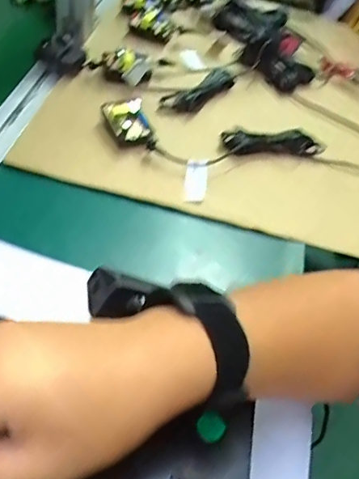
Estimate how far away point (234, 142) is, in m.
0.476
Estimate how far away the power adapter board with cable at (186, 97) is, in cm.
57.8
